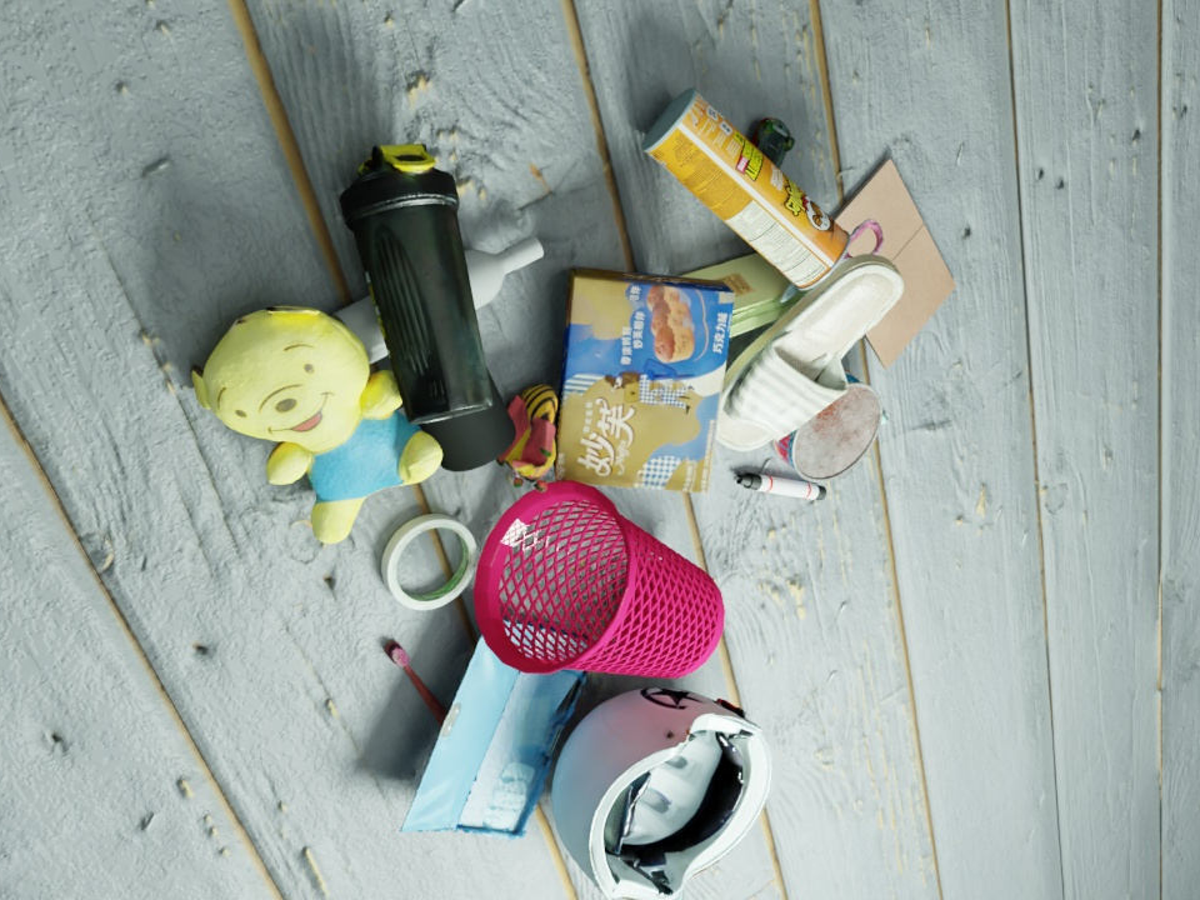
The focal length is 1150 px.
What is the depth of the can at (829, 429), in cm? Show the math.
Edge pixels: (795, 471), (876, 393)
Real span ≈ 13.0 cm
Apparent span = √((876 − 795)² + (471 − 393)²) = 112 px
Depth = focal length × real span ÷ apparent span = 1150 × 13.0 ÷ 112 = 133.5 cm
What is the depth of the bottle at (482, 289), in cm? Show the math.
Edge pixels: (356, 336), (539, 240)
Real span ≈ 18.3 cm
Apparent span = √((539 − 356)² + (336 − 240)²) = 207 px
Depth = focal length × real span ÷ apparent span = 1150 × 18.3 ÷ 207 = 101.7 cm
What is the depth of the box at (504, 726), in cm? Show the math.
Edge pixels: (483, 640), (407, 832)
Real span ≈ 21.5 cm
Apparent span = √((483 − 407)² + (832 − 640)²) = 206 px
Depth = focal length × real span ÷ apparent span = 1150 × 21.5 ÷ 206 = 120.0 cm
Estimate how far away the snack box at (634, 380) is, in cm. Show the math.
Edge pixels: (649, 274), (628, 488)
Real span ≈ 20.9 cm
Apparent span = √((649 − 628)² + (488 − 274)²) = 215 px
Depth = focal length × real span ÷ apparent span = 1150 × 20.9 ÷ 215 = 111.8 cm
